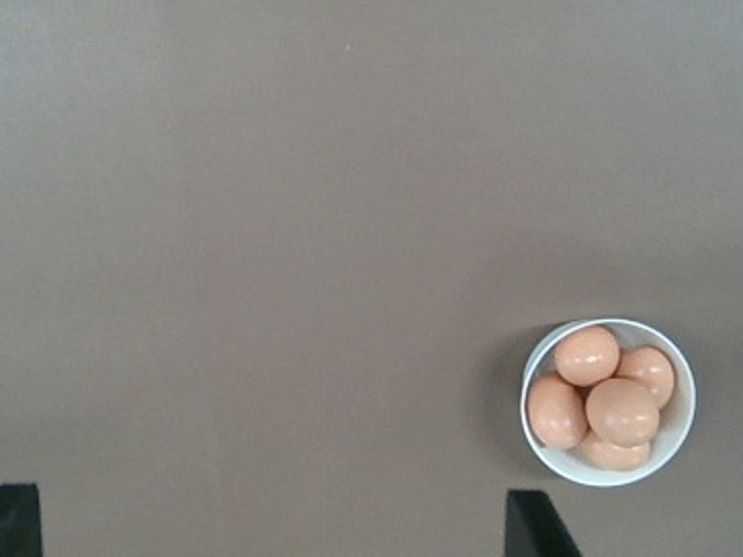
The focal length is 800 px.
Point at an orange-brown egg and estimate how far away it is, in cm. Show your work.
Pixel: (621, 404)
Edge pixels: (586, 413), (658, 413)
Size in the image = 658 - 586 = 72 px
True size ≈ 4.5 cm
Depth = focal length × true size / size in the image = 800 × 4.5 / 72 = 50.0 cm
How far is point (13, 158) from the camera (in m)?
0.563
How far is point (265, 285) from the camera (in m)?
0.572
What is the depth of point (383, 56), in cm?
55.0
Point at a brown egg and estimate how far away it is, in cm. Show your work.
Pixel: (588, 353)
Edge pixels: (555, 369), (616, 345)
Size in the image = √((616 - 555)² + (369 - 345)²) = 66 px
True size ≈ 4.5 cm
Depth = focal length × true size / size in the image = 800 × 4.5 / 66 = 54.5 cm
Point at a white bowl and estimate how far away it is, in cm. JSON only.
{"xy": [570, 465], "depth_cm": 53.9}
